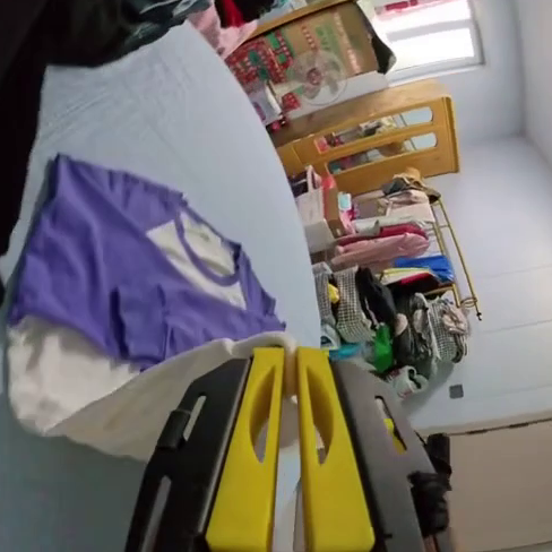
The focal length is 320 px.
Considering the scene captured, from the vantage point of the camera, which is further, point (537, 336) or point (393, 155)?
point (393, 155)

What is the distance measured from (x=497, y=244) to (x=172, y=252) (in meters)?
3.210

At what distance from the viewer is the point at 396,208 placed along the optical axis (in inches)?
117.33

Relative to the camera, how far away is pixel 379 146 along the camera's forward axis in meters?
3.542

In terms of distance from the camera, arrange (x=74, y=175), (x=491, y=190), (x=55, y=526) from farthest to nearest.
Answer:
(x=491, y=190) > (x=74, y=175) > (x=55, y=526)

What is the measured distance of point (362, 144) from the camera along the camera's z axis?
3.535 metres

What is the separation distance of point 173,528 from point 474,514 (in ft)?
9.014

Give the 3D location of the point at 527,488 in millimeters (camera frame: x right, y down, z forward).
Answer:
(1910, 1449, 1551)

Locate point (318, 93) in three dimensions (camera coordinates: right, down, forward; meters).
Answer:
(0.335, -1.559, 2.529)

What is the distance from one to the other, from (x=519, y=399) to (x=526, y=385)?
137 millimetres

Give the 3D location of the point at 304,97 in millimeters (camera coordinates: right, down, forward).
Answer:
(233, -1566, 2629)

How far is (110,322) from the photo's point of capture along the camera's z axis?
14.30 inches

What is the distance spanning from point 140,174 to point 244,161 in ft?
1.464

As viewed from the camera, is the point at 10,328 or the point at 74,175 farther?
the point at 74,175

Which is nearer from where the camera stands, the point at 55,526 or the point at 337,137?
the point at 55,526

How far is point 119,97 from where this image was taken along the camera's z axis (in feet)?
1.614

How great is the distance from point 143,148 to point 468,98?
3.952 metres

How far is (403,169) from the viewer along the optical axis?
355.7 centimetres

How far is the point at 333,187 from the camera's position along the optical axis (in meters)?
3.299

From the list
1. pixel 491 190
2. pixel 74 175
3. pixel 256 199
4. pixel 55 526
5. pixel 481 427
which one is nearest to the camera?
pixel 55 526

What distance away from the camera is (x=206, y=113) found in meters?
0.765

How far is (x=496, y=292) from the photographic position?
2490 mm

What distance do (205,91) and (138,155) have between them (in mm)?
406
